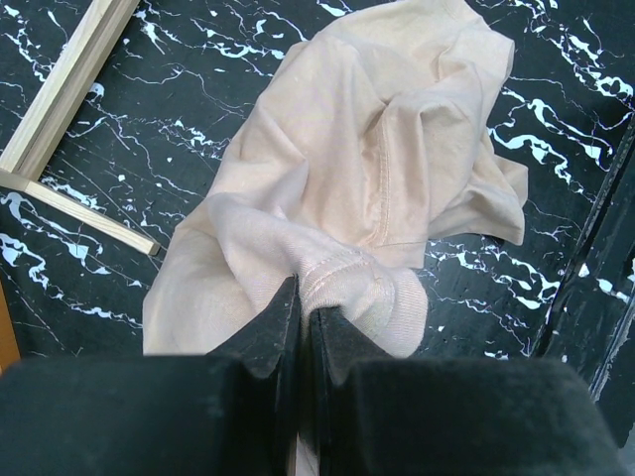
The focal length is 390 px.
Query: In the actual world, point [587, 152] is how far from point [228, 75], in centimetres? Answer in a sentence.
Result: The distance of point [587, 152] from point [228, 75] is about 38.7 centimetres.
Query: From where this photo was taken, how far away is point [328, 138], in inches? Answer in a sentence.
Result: Looking through the camera, point [328, 138] is about 12.9 inches away.
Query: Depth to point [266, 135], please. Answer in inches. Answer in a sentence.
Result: The depth of point [266, 135] is 12.6 inches.
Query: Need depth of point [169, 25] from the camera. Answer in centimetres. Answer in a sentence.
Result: The distance between the lens and point [169, 25] is 38.5 centimetres.
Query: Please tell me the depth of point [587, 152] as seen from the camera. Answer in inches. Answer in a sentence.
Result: The camera sees point [587, 152] at a depth of 16.3 inches.
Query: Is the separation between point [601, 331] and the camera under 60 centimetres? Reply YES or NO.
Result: YES
